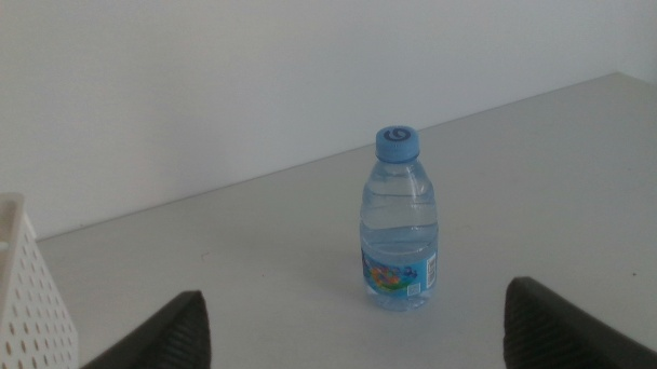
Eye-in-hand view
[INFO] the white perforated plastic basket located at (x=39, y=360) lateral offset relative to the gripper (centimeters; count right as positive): -20.6
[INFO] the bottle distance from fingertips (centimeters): 26.3
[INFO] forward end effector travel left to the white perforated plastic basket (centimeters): 16.3
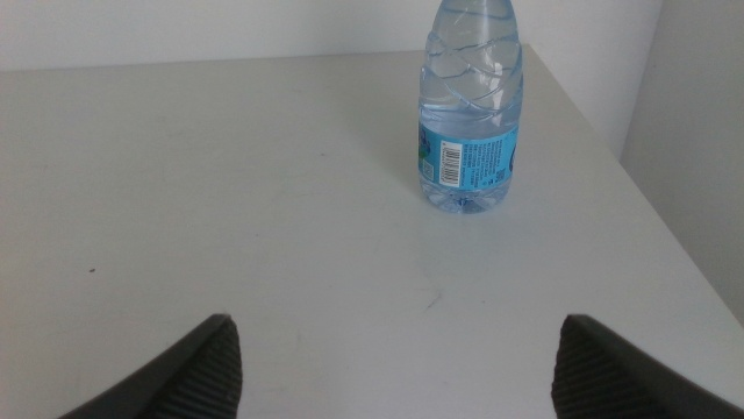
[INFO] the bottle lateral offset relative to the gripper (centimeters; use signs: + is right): 5.1
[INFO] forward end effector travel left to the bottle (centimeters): 21.7
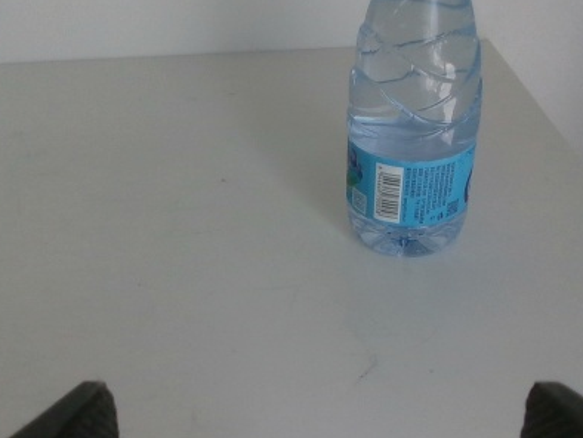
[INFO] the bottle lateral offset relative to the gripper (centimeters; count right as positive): 5.2
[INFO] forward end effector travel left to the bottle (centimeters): 21.5
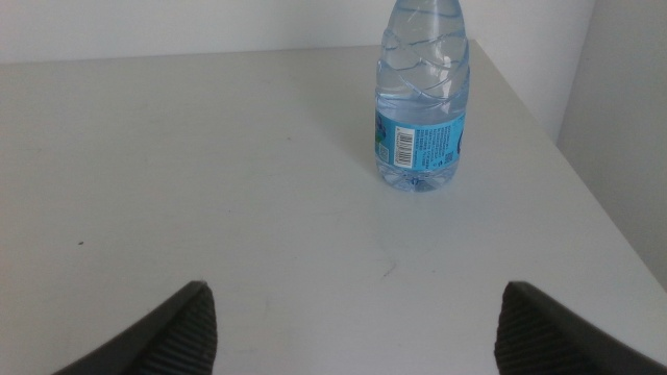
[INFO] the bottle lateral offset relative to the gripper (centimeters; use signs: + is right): 5.0
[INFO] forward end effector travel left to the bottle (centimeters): 21.6
